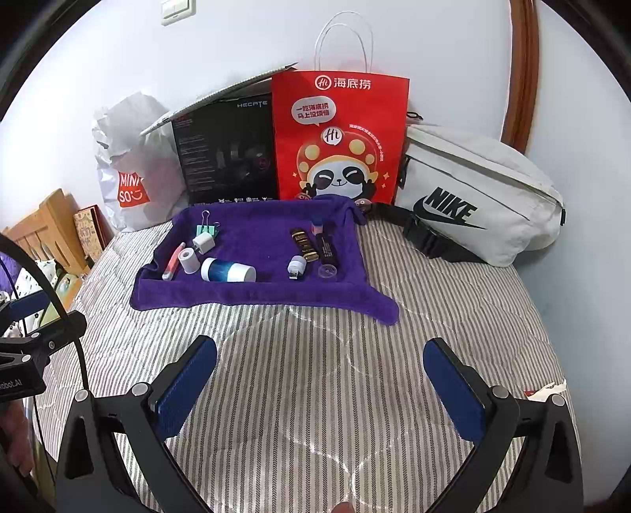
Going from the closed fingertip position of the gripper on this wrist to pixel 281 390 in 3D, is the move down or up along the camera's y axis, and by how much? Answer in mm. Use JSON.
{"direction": "down", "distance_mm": 95}

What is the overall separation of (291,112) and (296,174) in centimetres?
11.8

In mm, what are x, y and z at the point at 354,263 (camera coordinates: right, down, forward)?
(47, -7, 326)

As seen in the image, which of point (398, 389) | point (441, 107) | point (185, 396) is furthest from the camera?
point (441, 107)

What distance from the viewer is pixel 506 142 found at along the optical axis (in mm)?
420

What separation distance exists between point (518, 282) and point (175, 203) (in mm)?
724

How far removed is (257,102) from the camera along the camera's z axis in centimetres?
34.1

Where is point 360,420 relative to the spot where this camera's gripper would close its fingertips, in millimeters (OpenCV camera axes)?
(40, 119, 82)

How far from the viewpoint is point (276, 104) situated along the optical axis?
13.11 inches

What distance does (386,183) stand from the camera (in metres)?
0.44

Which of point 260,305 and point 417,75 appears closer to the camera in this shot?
point 260,305

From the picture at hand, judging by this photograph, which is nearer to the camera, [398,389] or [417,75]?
[398,389]

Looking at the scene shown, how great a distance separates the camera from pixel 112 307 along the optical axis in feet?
0.99

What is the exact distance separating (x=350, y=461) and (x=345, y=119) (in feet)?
1.55

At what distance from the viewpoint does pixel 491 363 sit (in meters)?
0.24

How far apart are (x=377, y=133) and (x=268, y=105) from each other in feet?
0.64

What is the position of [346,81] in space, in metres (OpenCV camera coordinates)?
(0.042, -0.302, 0.308)

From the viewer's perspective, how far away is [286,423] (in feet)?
0.68

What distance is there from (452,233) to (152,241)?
0.59 meters

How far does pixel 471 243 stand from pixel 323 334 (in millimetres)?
301

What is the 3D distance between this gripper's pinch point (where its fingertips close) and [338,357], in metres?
0.15

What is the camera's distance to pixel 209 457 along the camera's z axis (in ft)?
0.56

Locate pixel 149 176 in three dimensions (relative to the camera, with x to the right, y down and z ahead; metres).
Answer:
(-0.333, -0.177, 0.362)

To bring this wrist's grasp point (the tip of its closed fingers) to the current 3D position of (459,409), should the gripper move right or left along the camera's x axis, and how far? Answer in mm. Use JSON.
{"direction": "right", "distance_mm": 50}

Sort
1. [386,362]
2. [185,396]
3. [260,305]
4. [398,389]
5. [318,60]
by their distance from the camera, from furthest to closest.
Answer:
[318,60] → [260,305] → [386,362] → [398,389] → [185,396]

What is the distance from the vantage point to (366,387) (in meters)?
0.24

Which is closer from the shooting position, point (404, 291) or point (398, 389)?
point (398, 389)
